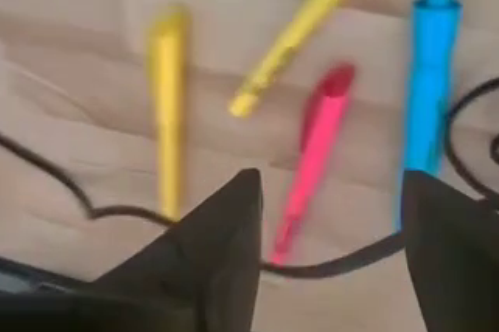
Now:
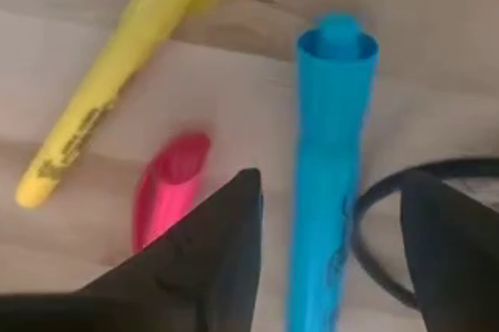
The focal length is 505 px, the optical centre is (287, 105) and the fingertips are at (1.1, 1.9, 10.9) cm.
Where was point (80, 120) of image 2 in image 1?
[278, 56]
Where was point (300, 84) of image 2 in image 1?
[415, 27]
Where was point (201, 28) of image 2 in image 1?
out of view
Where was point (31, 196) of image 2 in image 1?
[240, 109]
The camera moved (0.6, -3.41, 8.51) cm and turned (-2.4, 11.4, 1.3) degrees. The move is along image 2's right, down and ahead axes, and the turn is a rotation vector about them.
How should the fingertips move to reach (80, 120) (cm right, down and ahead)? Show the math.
In image 1: (278, 56)
Lens distortion: small
Corrected for the turn = (278, 56) rotated by (2.4, -11.4, -1.3) degrees = (174, 34)
Disparity in x = 174 − 80 = 94 px
Pixels from centre = 174 − 287 = -113 px
Depth = (focal length × move right − pixels from centre × move ahead) / disparity = (505 × 0.6 − (-113) × 8.51) / 94 = (303 − (-961.63)) / 94 = 1264.63 / 94 = 13.5 cm
Right of the camera = (x − centre x) × depth / focal length = (80 − 287) × 13.5 / 505 = -5.5 cm
Down from the camera = (y − centre y) × depth / focal length = (120 − 105) × 13.5 / 505 = 0.4 cm
Offset = (right, down, depth) − fingertips = (-5.5, 0.4, 13.5) − (1.1, 1.9, 10.9) = (-6.6, -1.5, 2.6) cm
Is that point where the fingertips would close? no
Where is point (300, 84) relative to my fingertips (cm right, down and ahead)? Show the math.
In image 1: (415, 27)
Lens distortion: small
Corrected for the turn = (415, 27) rotated by (2.4, -11.4, -1.3) degrees = (310, 6)
Disparity in y = 6 − 84 = -78 px
Pixels from centre = 6 − 105 = -99 px
Depth = (focal length × move down − pixels from centre × move ahead) / disparity = (505 × (-3.41) − (-99) × 8.51) / (-78) = (-1722.05 − (-842.49)) / (-78) = -879.56 / (-78) = 11.3 cm
Right of the camera = (x − centre x) × depth / focal length = (300 − 287) × 11.3 / 505 = 0.3 cm
Down from the camera = (y − centre y) × depth / focal length = (84 − 105) × 11.3 / 505 = -0.5 cm
Offset = (right, down, depth) − fingertips = (0.3, -0.5, 11.3) − (1.1, 1.9, 10.9) = (-0.8, -2.4, 0.4) cm
Is that point where the fingertips would close? no
